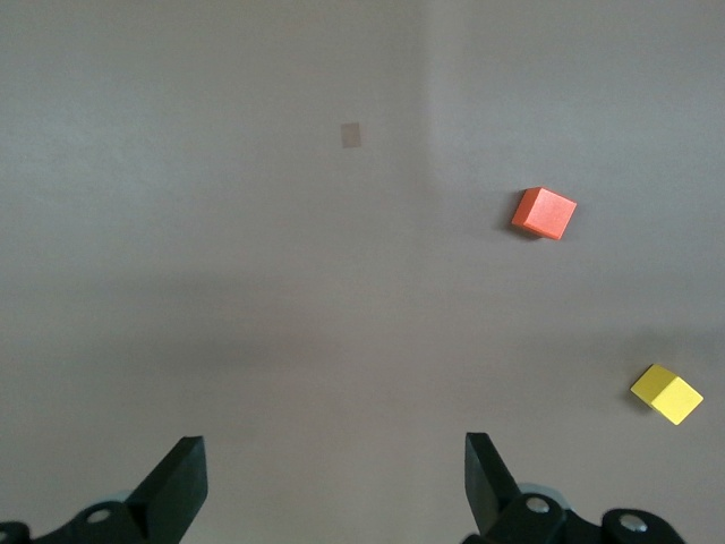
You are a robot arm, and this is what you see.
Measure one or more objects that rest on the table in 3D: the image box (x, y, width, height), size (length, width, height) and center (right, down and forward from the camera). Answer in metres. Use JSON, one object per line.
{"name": "red cube", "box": [512, 187, 65, 53], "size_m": [0.054, 0.052, 0.045], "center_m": [0.220, -0.072, 0.542]}
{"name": "yellow cube", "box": [631, 364, 72, 61], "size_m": [0.052, 0.050, 0.049], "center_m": [0.399, 0.160, 0.574]}

